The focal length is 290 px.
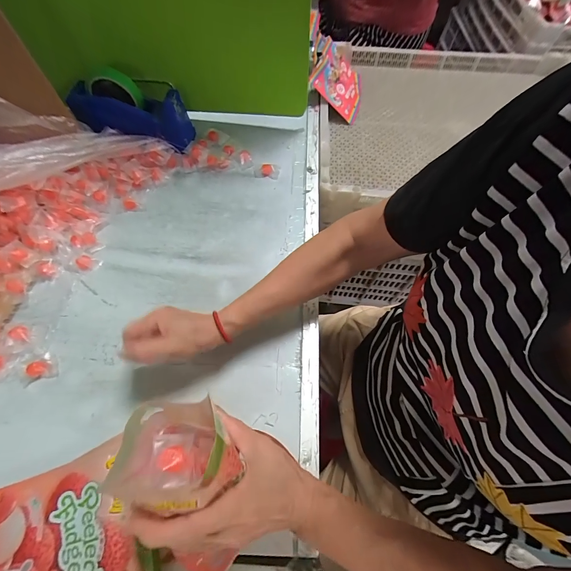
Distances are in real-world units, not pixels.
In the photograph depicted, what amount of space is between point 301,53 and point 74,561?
3.180 feet

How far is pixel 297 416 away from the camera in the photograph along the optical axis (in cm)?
38.7

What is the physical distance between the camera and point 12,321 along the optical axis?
0.435 m

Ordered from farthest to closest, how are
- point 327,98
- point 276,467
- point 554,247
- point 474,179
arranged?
point 327,98
point 276,467
point 474,179
point 554,247

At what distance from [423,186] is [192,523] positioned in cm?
34.2

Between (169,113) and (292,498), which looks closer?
(292,498)

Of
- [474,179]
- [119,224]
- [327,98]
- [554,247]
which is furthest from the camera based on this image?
[327,98]

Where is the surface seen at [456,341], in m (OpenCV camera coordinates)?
(0.146, 0.048, 0.246)

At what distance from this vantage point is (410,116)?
753mm

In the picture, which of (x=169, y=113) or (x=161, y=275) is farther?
(x=169, y=113)

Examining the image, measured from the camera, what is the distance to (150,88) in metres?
0.649

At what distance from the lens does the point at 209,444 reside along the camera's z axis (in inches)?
10.63

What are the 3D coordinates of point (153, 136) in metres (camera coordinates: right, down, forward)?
(-0.261, -0.295, 0.568)

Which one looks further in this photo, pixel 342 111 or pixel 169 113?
pixel 342 111

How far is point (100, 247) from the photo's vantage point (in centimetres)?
50.2

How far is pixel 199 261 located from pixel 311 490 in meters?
0.369

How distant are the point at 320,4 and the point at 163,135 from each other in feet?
3.045

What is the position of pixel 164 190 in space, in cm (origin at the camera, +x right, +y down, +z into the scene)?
(-24.0, -18.8, 57.0)

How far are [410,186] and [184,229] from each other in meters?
0.384

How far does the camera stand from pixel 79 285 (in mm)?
470

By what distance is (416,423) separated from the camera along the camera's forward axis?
1.092 ft

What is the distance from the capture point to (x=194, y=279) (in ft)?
1.559

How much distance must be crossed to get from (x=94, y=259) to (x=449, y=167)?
526 mm
